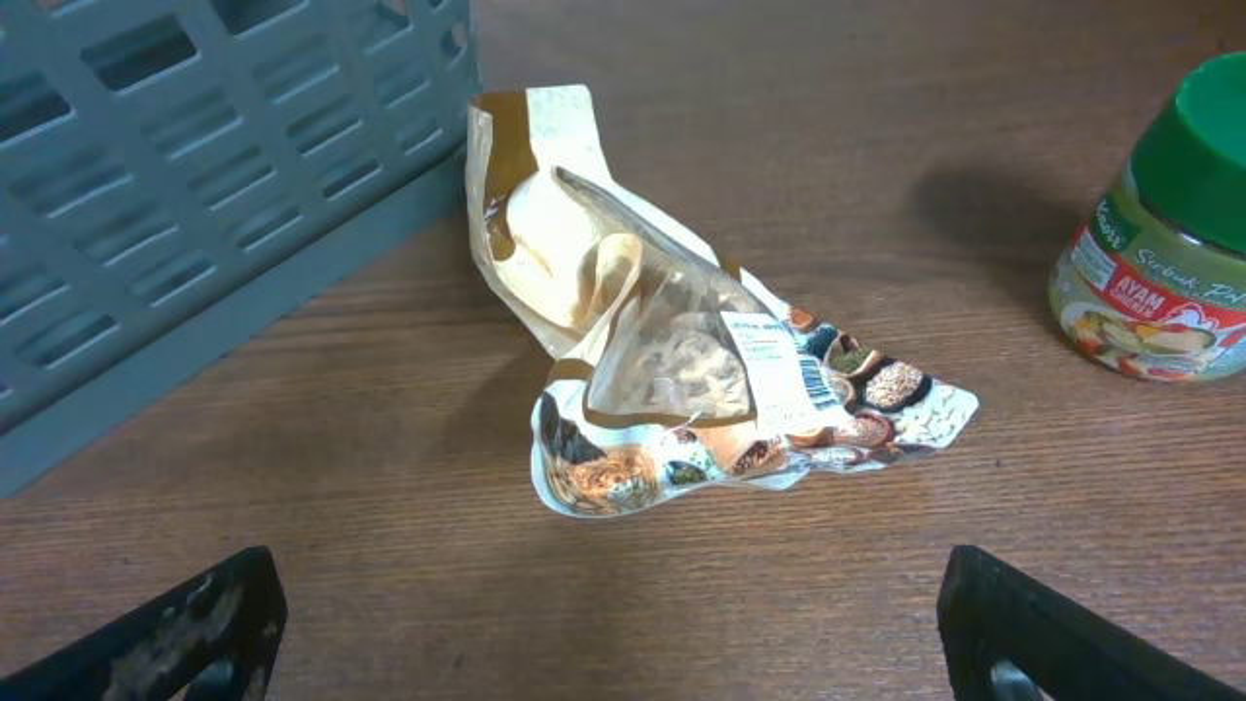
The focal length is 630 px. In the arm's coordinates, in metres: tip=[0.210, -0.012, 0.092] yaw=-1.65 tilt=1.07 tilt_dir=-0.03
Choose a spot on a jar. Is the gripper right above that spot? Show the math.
Jar: at (1149, 279)
Spot straight below the gripper: (652, 689)
Error right in the image ~ 0.157 m
Error up in the image ~ 0.104 m
Image right, in the arm's axes = (cos(yaw), sin(yaw)) = (cos(-1.65), sin(-1.65)) = (-0.079, -0.997)
Image up, in the arm's axes = (-sin(yaw), cos(yaw)) = (0.997, -0.079)
Move = error right * image right + error up * image up = 0.157 * (-0.079, -0.997) + 0.104 * (0.997, -0.079) = (0.091, -0.165) m
Goal = tip + move = (0.210, -0.012) + (0.091, -0.165) = (0.301, -0.177) m
Length of the move = sqrt(0.091**2 + (-0.165)**2) = 0.188 m
Lined up (within 0.02 m)? 0.188 >= 0.02, so no
